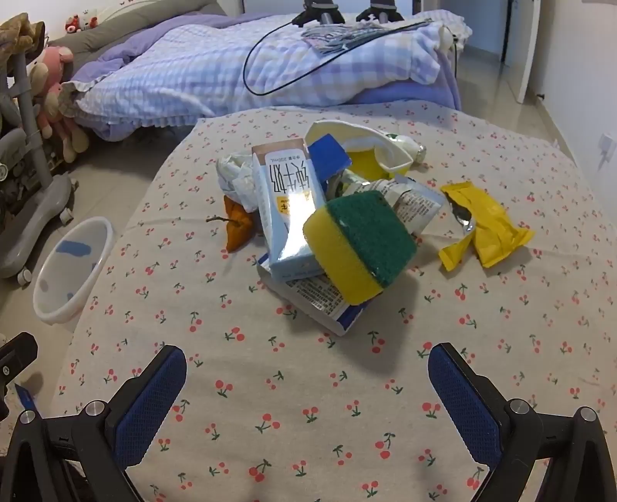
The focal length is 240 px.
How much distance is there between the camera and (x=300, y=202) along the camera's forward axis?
0.187 meters

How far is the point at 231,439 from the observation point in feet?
0.489

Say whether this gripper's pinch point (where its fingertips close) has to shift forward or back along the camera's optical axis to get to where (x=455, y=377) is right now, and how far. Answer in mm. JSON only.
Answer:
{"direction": "back", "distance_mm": 48}

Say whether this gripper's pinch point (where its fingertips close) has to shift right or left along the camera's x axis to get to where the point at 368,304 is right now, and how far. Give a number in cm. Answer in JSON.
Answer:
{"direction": "right", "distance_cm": 4.4}

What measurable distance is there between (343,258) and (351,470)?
138mm

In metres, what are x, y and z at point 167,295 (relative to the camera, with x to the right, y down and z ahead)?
(-0.134, 0.035, 0.228)

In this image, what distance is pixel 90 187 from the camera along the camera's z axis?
1.059 metres

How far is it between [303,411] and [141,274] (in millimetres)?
214

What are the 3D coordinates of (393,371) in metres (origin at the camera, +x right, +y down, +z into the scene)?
(0.061, 0.081, 0.173)

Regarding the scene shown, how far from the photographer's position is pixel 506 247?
0.690 feet

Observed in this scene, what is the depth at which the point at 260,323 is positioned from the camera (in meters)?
0.205

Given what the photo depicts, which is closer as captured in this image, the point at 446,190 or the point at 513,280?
the point at 513,280

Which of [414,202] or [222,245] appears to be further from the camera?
[222,245]

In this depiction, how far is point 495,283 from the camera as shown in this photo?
0.207 meters

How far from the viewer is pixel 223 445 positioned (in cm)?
14.6

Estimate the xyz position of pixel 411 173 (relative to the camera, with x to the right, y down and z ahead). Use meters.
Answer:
(0.127, -0.104, 0.300)

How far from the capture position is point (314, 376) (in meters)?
0.176

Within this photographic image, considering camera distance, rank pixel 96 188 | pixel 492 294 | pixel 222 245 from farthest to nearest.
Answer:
pixel 96 188, pixel 222 245, pixel 492 294

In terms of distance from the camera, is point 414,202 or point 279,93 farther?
point 279,93

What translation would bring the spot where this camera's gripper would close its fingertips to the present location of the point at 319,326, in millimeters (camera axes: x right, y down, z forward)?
(8, 15, 71)

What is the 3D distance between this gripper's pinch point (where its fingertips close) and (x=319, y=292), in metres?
0.060

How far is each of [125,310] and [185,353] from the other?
94mm

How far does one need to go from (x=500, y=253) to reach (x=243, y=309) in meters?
0.245

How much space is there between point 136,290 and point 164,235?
0.253 ft

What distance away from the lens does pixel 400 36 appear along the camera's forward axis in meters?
0.308

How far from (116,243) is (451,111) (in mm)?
576

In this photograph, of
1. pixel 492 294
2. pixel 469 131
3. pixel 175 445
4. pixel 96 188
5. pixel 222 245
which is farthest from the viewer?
pixel 96 188
